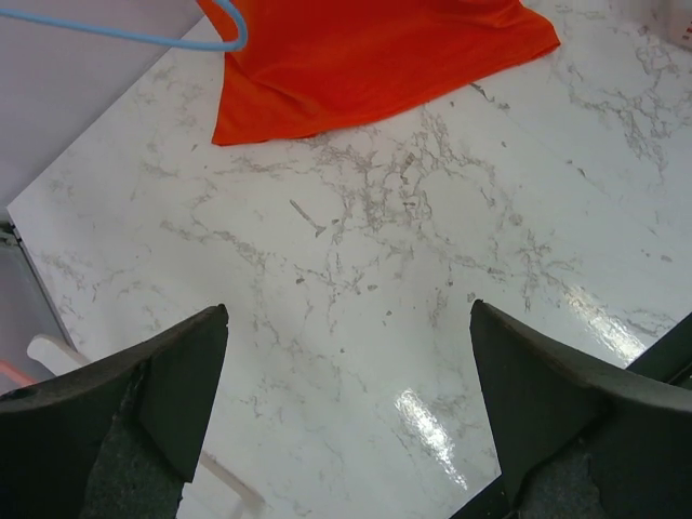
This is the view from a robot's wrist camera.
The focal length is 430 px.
### Estimate depth: point (495, 461).
15.6 inches.

### Tell me whether point (641, 430) is closer to the camera than the table at (368, 205). Yes or no?
Yes.

### What is the true 3D distance from point (641, 430) to the table at (368, 205)?
17.1 inches.

### In this image, is point (644, 487) over 2 inches away from the camera? Yes or no?
Yes.

### Depth to point (238, 447), please.
18.3 inches.

### Compare point (529, 162) with point (291, 105): which one is closer to the camera?
Point (529, 162).

